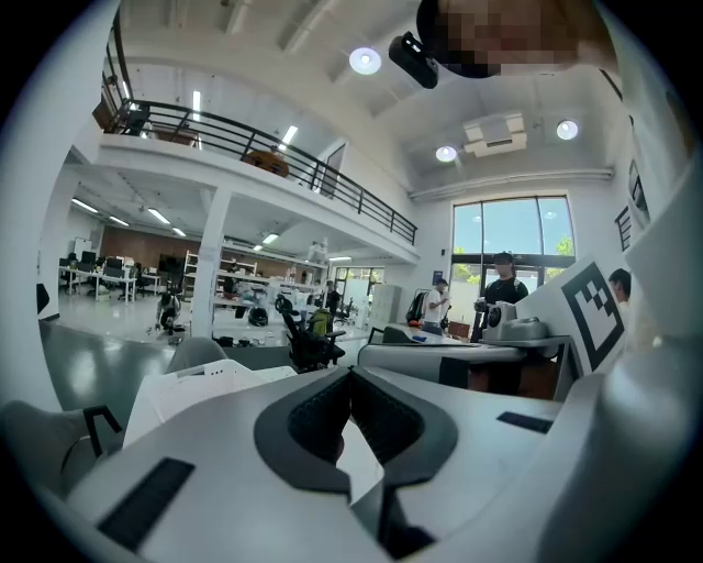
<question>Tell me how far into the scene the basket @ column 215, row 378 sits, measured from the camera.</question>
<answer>14.0in</answer>
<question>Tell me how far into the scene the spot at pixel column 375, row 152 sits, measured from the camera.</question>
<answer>157.5in</answer>
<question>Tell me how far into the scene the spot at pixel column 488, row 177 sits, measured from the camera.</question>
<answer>127.2in</answer>
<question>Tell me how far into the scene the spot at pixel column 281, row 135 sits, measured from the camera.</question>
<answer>158.2in</answer>
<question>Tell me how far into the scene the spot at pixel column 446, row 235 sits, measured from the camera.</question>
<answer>180.1in</answer>
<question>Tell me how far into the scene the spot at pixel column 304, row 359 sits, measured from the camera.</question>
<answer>64.2in</answer>
